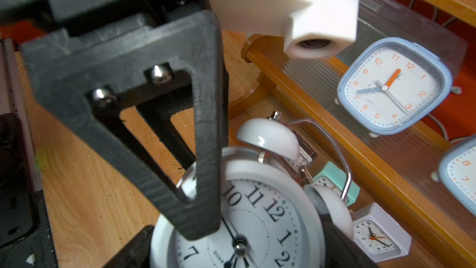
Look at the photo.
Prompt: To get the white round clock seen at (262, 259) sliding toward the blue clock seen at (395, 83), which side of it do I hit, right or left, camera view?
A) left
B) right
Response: A

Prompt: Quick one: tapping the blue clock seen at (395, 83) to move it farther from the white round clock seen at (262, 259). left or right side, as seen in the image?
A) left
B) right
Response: A

